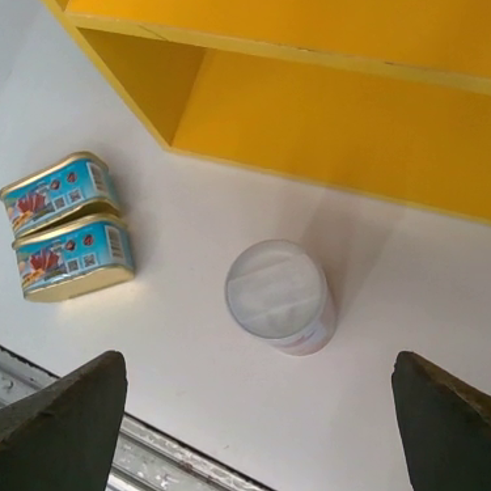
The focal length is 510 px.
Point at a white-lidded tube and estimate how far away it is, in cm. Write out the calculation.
Pixel: (279, 301)
Endpoints: (250, 332), (318, 264)
Size in pixels = sqrt((318 - 250)**2 + (332 - 264)**2) = 96 px
Actual size ~ 6.0 cm
Distance from the camera = focal length * actual size / size in pixels = 510 * 6.0 / 96 = 31.9 cm
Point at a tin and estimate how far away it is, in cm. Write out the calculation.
Pixel: (72, 259)
Endpoints: (20, 275), (128, 242)
Size in pixels = sqrt((128 - 20)**2 + (275 - 242)**2) = 113 px
Actual size ~ 9.6 cm
Distance from the camera = focal length * actual size / size in pixels = 510 * 9.6 / 113 = 43.3 cm
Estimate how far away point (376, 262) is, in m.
0.436
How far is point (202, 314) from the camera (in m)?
0.459
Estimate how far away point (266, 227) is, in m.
0.462
